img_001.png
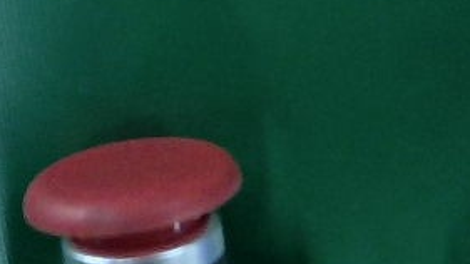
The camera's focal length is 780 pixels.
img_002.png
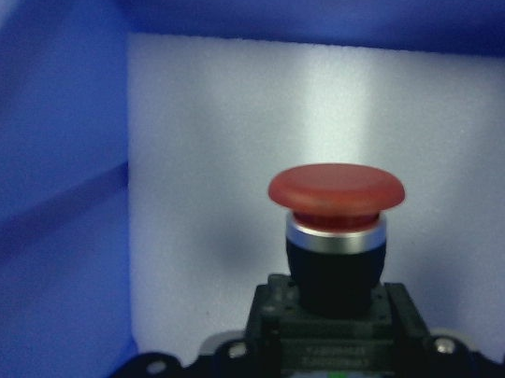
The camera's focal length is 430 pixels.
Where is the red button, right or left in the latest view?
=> Right.
